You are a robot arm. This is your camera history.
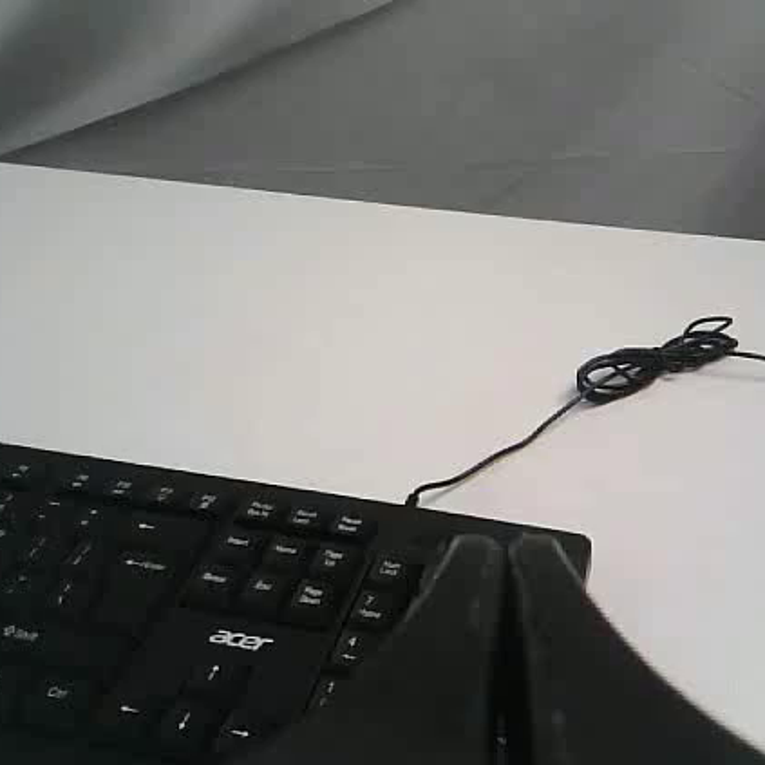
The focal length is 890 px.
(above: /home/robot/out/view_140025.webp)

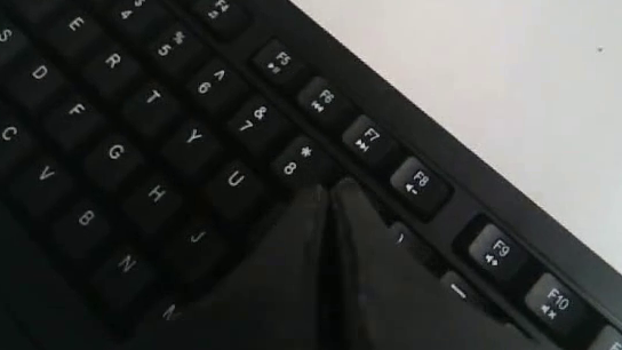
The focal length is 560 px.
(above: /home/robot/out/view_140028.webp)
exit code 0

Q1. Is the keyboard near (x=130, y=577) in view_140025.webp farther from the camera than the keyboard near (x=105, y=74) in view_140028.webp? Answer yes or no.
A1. Yes.

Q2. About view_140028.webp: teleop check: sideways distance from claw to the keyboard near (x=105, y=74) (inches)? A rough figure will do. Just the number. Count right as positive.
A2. -3

